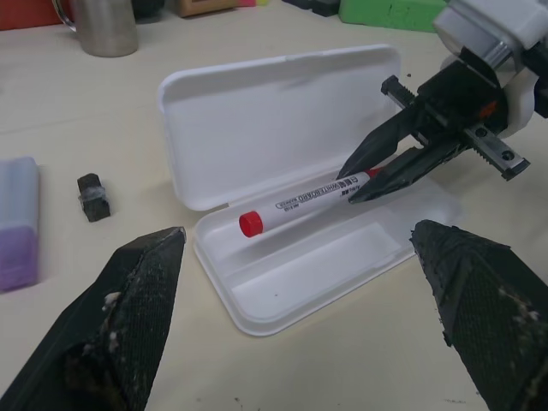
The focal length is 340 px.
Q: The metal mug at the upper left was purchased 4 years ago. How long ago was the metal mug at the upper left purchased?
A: The metal mug was purchased 4 years ago.
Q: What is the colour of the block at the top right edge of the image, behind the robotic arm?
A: Bright green
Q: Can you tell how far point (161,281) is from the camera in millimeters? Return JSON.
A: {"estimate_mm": 83}
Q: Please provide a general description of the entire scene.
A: A robotic gripper at the upper right holds a white marker with red ends over an open white plastic case on a pale tabletop. Two dark gripper fingers extend from the lower corners of the image. A small black object, a purple and pale item, a metal mug and a green block are also visible around the case.
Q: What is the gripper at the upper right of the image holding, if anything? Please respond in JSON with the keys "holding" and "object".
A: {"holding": true, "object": "white marker with red ends"}
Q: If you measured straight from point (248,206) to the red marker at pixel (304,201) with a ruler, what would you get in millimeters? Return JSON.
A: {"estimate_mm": 48}
